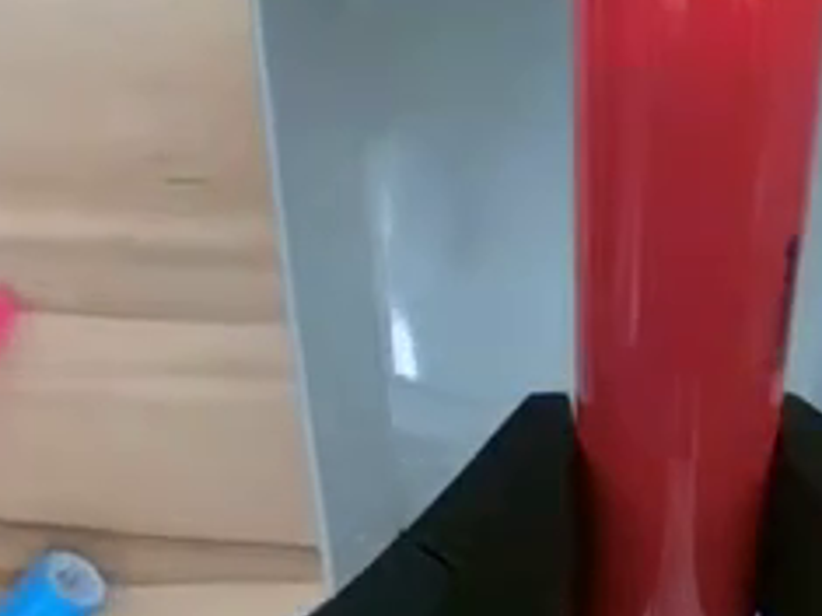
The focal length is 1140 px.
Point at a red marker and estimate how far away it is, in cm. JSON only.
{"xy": [704, 285], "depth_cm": 7.9}
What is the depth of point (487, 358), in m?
0.273
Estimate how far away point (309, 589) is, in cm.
28.8
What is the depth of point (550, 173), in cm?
26.3
